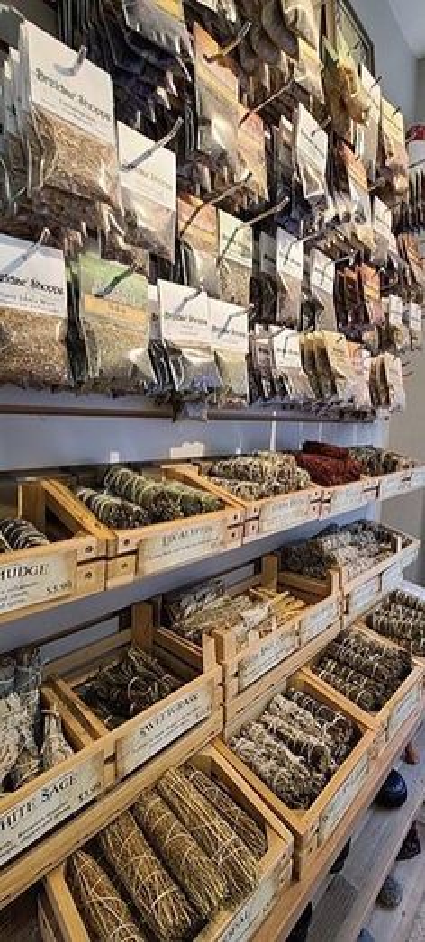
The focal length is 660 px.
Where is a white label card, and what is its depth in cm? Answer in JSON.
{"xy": [162, 730], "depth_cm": 80.0}
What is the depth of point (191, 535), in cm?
77.7
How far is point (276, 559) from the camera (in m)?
1.306
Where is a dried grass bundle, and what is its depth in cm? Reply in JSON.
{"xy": [180, 854], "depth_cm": 75.6}
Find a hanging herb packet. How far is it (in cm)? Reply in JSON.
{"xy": [69, 123], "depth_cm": 64.4}
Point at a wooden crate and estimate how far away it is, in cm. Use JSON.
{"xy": [332, 793], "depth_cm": 92.7}
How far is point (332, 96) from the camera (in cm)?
108.7
